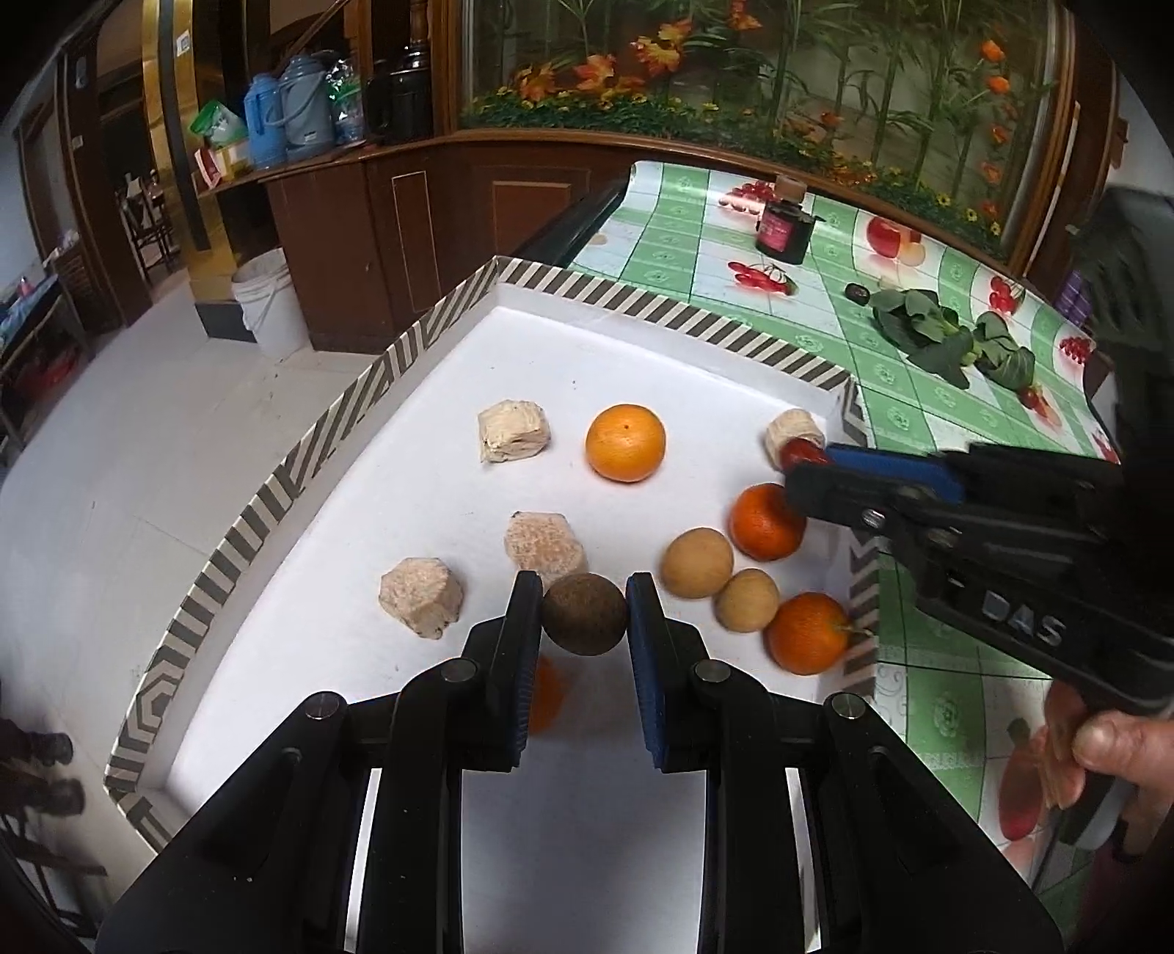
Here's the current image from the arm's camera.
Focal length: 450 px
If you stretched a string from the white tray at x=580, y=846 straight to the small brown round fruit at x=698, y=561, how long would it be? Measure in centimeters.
Approximately 10.9 centimetres
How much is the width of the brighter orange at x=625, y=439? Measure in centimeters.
Approximately 3.4 centimetres
